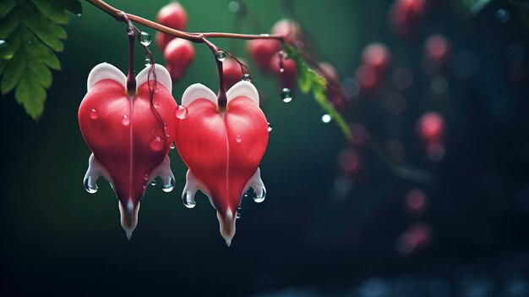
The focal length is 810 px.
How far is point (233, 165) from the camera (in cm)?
13.6
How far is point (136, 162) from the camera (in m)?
0.13
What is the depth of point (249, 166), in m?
0.14
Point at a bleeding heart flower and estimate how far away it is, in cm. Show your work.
Position in the image: (128, 134)
Opposite edges: (118, 69), (128, 237)
Size in pixels = sqrt((128 - 118)**2 + (237 - 69)**2) = 168 px
Actual size ~ 2.7 cm
Depth = focal length * actual size / size in pixels = 810 * 2.7 / 168 = 13.0 cm
